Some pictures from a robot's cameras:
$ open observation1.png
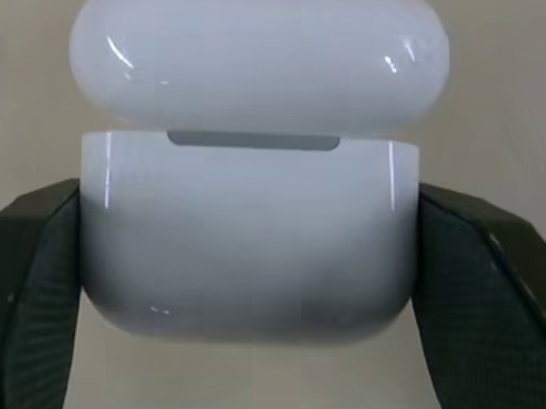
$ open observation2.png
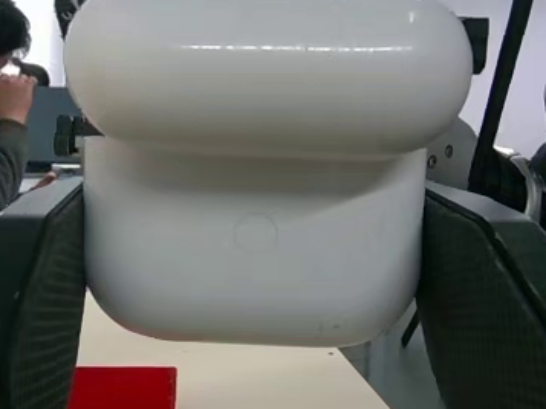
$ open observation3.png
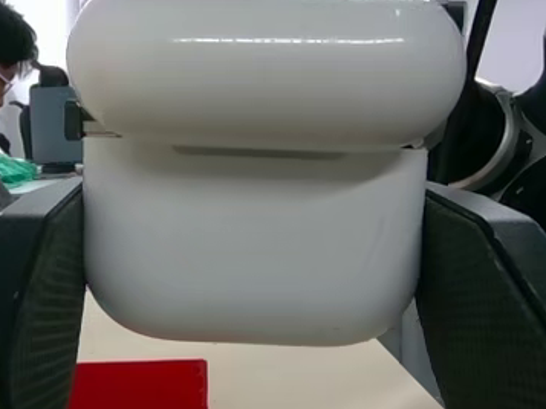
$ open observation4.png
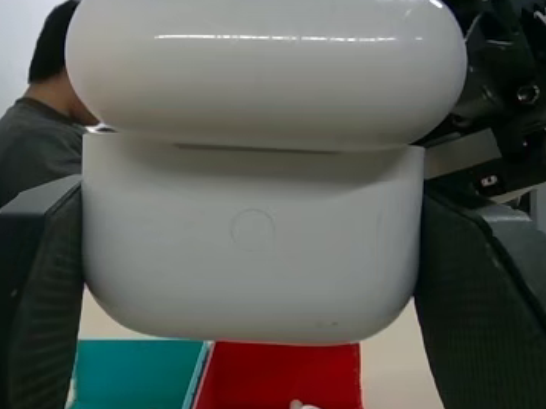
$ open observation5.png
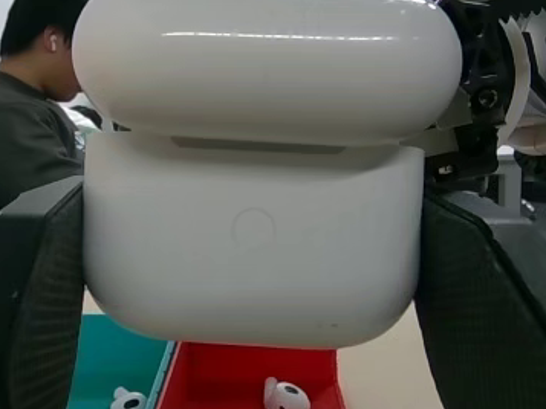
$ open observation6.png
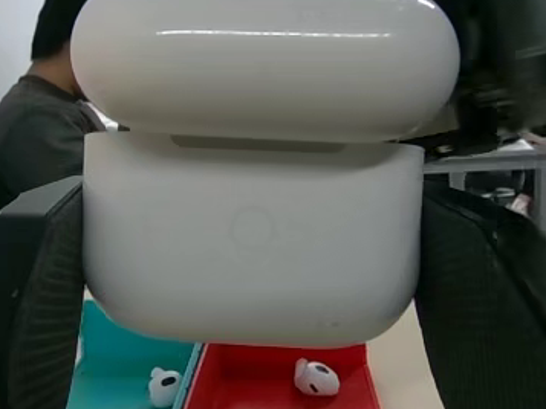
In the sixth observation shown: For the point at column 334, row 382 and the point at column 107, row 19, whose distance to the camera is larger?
Out of the point at column 334, row 382 and the point at column 107, row 19, the one further from the camera is the point at column 334, row 382.
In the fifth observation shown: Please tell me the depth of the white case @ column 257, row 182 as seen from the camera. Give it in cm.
The estimated depth of the white case @ column 257, row 182 from the camera is 8.7 centimeters.
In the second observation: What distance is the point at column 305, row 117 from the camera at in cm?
The point at column 305, row 117 has a depth from the camera of 7.6 centimeters.
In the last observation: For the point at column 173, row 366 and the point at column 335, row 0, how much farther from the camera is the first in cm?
With the point at column 335, row 0 set to zero depth, the point at column 173, row 366 sits at 26.8 centimeters.
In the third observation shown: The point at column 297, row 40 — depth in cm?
Looking through the camera, the point at column 297, row 40 is about 7.4 centimeters away.
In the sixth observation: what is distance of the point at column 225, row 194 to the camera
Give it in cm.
The distance from the camera to the point at column 225, row 194 comes out to 8.6 centimeters.
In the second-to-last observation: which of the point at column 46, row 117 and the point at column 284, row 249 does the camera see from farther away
Comparing the point at column 46, row 117 with the point at column 284, row 249, the object at greater depth is the point at column 46, row 117.
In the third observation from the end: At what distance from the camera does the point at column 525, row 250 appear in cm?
The distance between the lens and the point at column 525, row 250 is 7.4 centimeters.
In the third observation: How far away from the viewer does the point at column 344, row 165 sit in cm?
The point at column 344, row 165 sits 8.6 centimeters from the camera.
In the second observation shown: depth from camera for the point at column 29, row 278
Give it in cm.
The point at column 29, row 278 lies at roughly 6.6 centimeters from the camera.
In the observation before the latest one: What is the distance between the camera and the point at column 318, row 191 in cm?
The point at column 318, row 191 is at a depth of 8.7 centimeters.
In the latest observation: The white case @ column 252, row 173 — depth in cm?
The depth of the white case @ column 252, row 173 is 8.6 centimeters.
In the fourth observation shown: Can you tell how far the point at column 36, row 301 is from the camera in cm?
The point at column 36, row 301 has a depth from the camera of 6.8 centimeters.
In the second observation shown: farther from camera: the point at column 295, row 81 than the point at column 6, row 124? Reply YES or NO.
NO
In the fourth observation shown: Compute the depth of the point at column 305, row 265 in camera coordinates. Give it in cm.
The range from the camera to the point at column 305, row 265 is 8.6 centimeters.
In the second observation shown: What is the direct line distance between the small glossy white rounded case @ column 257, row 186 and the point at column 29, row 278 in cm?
The segment joining the small glossy white rounded case @ column 257, row 186 and the point at column 29, row 278 has a length of 3.4 centimeters.
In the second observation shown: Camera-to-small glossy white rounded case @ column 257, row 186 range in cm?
The small glossy white rounded case @ column 257, row 186 appears at a camera distance of 8.5 centimeters.
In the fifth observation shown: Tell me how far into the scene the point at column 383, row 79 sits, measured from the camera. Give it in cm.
The z-distance from the camera to the point at column 383, row 79 is 7.8 centimeters.
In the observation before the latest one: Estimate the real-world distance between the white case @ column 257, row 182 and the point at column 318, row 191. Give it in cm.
Going straight from the white case @ column 257, row 182 to the point at column 318, row 191 covers 0.9 centimeters.
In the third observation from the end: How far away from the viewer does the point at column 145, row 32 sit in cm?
The distance from the camera to the point at column 145, row 32 is 7.3 centimeters.
